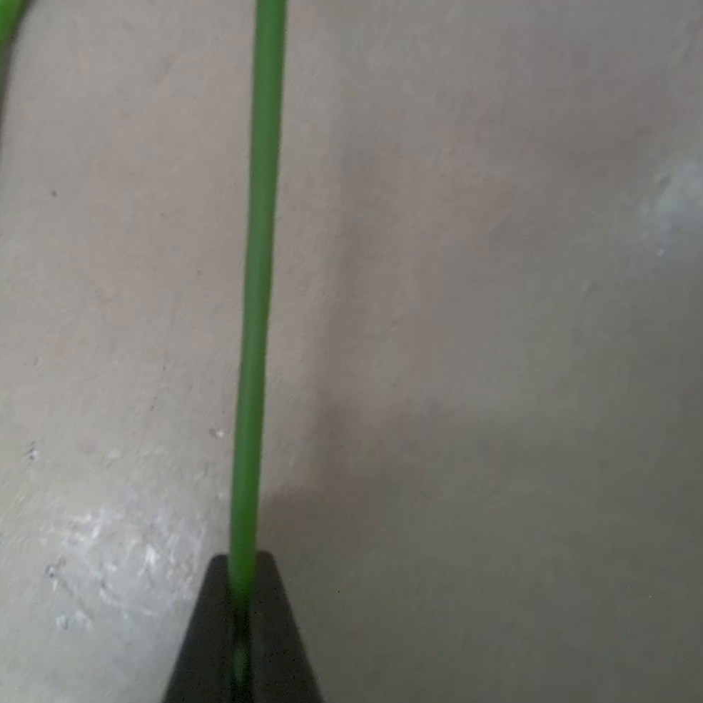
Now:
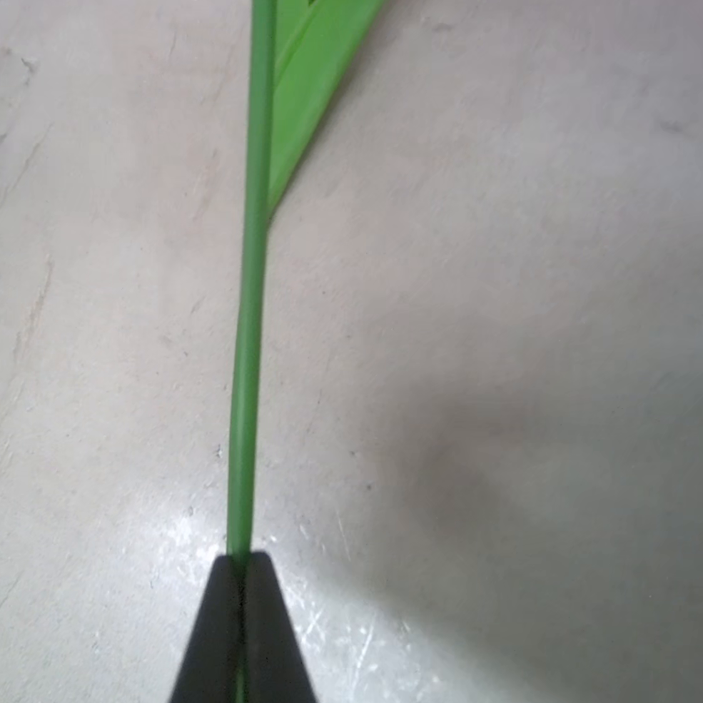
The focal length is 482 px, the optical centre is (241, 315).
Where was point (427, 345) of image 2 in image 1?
[300, 275]
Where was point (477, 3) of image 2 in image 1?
out of view
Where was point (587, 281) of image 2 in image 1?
[495, 170]
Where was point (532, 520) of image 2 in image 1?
[443, 492]
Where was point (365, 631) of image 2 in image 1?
hidden
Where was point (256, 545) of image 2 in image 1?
[91, 575]
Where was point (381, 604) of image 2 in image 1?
hidden
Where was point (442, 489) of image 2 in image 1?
[330, 466]
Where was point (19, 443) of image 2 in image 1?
out of view
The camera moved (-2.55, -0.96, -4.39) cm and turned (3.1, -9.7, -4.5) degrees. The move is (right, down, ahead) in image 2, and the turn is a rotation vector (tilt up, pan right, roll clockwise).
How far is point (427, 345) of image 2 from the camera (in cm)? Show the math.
Match in image 1: (300, 275)
Lens distortion: small
With the camera's turn undone = (300, 275) rotated by (-3.1, 9.7, 4.5) degrees = (387, 308)
Parallax in x = 387 - 427 = -40 px
Pixels from centre = 387 - 241 = 146 px
Depth = (focal length * move right - pixels from centre * move ahead) / parallax = (482 * (-2.55) - 146 * (-4.39)) / (-40) = (-1229.1 - (-640.94)) / (-40) = -588.16 / (-40) = 14.7 cm
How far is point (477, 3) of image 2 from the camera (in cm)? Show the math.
Match in image 1: out of view, so can't triangulate
Depth ≈ 15.9 cm
